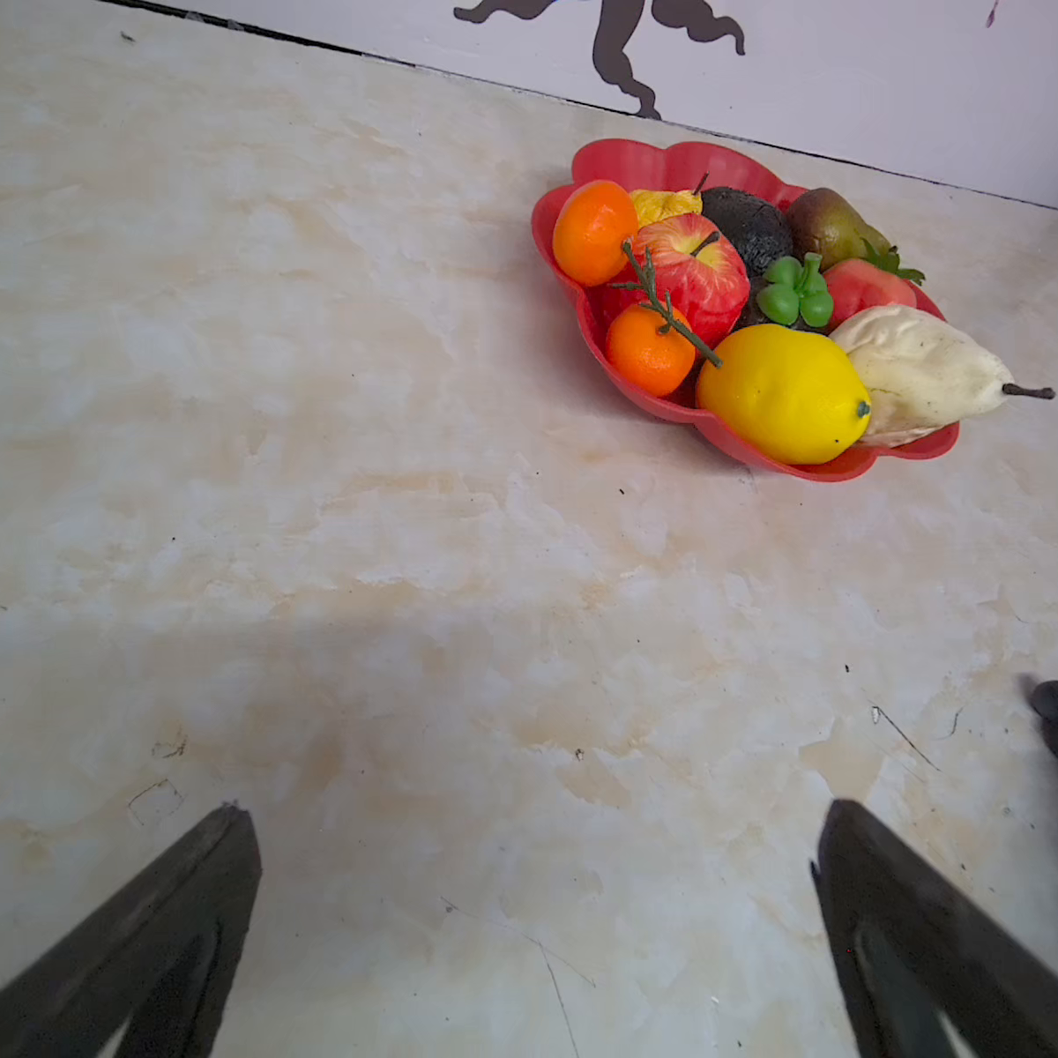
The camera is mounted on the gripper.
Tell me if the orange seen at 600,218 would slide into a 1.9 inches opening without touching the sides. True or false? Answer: true
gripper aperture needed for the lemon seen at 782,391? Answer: 3 inches
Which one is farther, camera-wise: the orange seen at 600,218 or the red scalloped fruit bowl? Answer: the red scalloped fruit bowl
